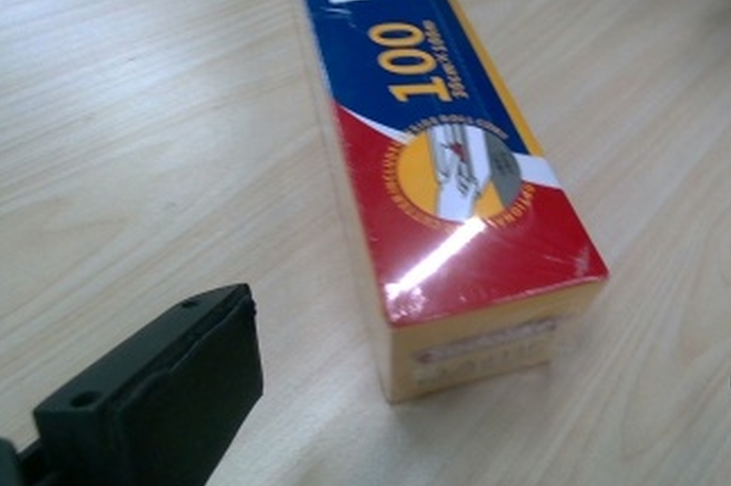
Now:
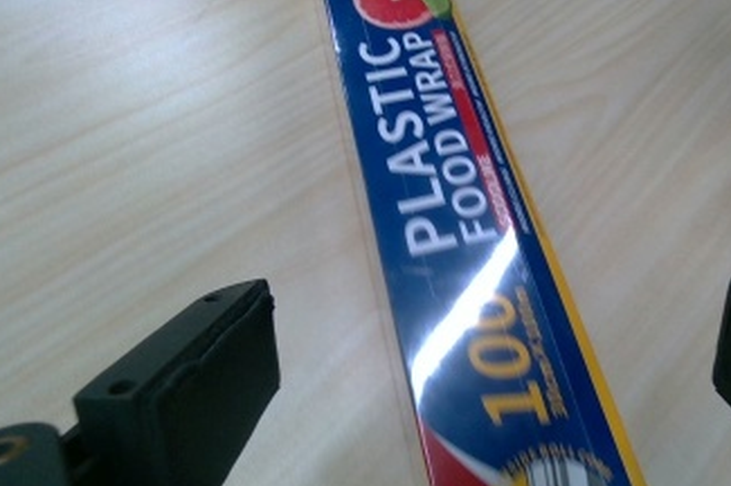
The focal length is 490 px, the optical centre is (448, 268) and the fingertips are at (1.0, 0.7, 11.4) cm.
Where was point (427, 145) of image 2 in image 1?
out of view
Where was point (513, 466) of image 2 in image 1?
[416, 128]
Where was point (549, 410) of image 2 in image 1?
[451, 93]
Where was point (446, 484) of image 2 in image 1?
[353, 135]
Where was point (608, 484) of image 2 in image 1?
[503, 141]
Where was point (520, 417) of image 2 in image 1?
[423, 96]
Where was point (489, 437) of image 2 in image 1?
[393, 109]
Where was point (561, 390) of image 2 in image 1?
[462, 82]
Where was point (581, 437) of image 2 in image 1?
[480, 112]
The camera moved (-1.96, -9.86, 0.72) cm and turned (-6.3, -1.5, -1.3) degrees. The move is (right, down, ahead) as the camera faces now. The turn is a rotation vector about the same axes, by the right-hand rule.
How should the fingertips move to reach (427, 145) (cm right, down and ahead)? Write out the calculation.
In image 1: out of view, so can't triangulate
Depth by eye ≈ 16.4 cm
Right of the camera = (x − centre x) × depth / focal length = (427 − 448) × 16.4 / 490 = -0.7 cm
Down from the camera = (y − centre y) × depth / focal length = (145 − 268) × 16.4 / 490 = -4.1 cm
Offset = (right, down, depth) − fingertips = (-0.7, -4.1, 16.4) − (1.0, 0.7, 11.4) = (-1.7, -4.8, 5.0) cm
Between the fingers? no
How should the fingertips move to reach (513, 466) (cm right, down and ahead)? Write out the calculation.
In image 1: (416, 128)
Lens distortion: small
Corrected for the turn = (416, 128) rotated by (6.3, 1.5, 1.3) degrees = (432, 67)
Shift in y = 67 − 466 = -399 px
Pixels from centre = 67 − 268 = -201 px
Depth = (focal length × move down − pixels from centre × move ahead) / shift = (490 × (-9.86) − (-201) × 0.72) / (-399) = (-4831.4 − (-144.72)) / (-399) = -4686.68 / (-399) = 11.7 cm
Right of the camera = (x − centre x) × depth / focal length = (513 − 448) × 11.7 / 490 = 1.6 cm
Down from the camera = (y − centre y) × depth / focal length = (466 − 268) × 11.7 / 490 = 4.7 cm
Offset = (right, down, depth) − fingertips = (1.6, 4.7, 11.7) − (1.0, 0.7, 11.4) = (0.6, 4.0, 0.3) cm
Between the fingers? no
